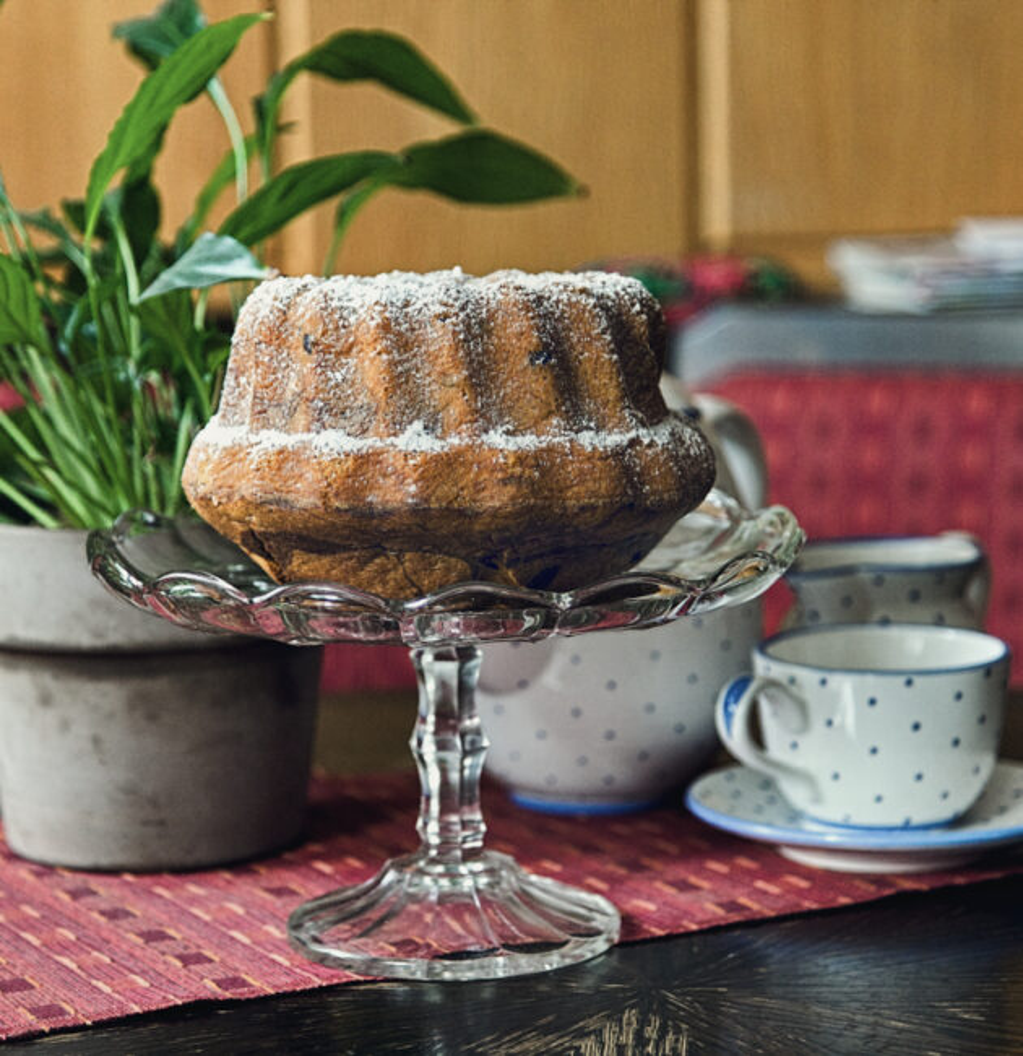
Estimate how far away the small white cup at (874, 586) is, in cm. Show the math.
Endpoints: (786, 580), (990, 581)
True span ≈ 9.1 cm
Apparent span = √((990 − 786)² + (581 − 580)²) = 204 px
Focal length ≈ 3840 px
Distance = focal length × true span / apparent span = 3840 × 9.1 / 204 = 171.3 cm
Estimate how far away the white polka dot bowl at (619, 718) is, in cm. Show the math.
Endpoints: (478, 715), (750, 667)
True span ≈ 12.0 cm
Apparent span = √((750 − 478)² + (715 − 667)²) = 276 px
Distance = focal length × true span / apparent span = 3840 × 12.0 / 276 = 167.0 cm
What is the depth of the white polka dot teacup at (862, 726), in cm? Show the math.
Endpoints: (715, 726), (1002, 726)
True span ≈ 11.8 cm
Apparent span = 1002 − 715 = 287 px
Distance = focal length × true span / apparent span = 3840 × 11.8 / 287 = 157.9 cm
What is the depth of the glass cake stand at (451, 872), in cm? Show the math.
Endpoints: (86, 545), (802, 545)
True span ≈ 28.0 cm
Apparent span = 802 − 86 = 716 px
Distance = focal length × true span / apparent span = 3840 × 28.0 / 716 = 150.2 cm
